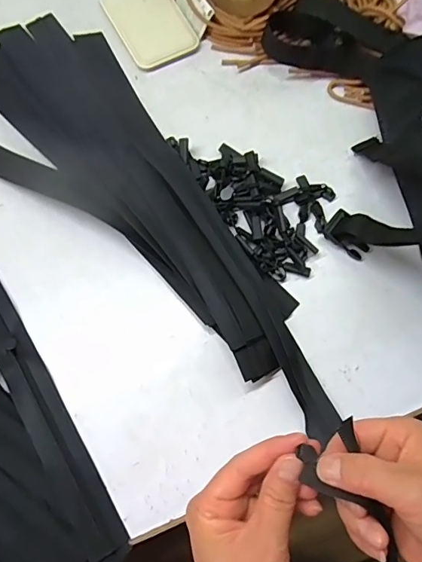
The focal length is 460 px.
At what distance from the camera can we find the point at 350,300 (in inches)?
15.41

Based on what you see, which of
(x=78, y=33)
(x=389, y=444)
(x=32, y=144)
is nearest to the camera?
(x=389, y=444)

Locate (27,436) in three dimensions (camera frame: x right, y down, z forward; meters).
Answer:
(-0.136, 0.117, 0.344)

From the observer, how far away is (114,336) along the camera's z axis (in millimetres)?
389

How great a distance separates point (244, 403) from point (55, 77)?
0.353 meters

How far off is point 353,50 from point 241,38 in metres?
0.110

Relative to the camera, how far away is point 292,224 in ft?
1.352

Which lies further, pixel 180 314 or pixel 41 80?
pixel 41 80

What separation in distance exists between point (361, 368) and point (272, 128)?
24.1 cm

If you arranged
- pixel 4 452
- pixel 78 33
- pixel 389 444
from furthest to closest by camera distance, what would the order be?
1. pixel 78 33
2. pixel 4 452
3. pixel 389 444

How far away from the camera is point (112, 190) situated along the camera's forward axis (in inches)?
15.76

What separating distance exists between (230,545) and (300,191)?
0.291 m

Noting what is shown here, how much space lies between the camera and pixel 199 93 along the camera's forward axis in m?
0.463

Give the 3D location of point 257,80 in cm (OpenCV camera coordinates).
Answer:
(4.7, -19.6, 46.5)

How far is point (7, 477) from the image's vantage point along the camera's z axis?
0.330 metres

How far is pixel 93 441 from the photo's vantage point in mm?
356

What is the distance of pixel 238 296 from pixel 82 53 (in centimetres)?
30.0

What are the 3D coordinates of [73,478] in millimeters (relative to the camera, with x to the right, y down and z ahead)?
(-101, 147, 337)

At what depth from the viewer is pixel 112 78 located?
46.6 cm

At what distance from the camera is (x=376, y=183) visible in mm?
422

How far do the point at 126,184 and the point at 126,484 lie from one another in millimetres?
244

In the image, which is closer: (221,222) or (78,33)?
(221,222)
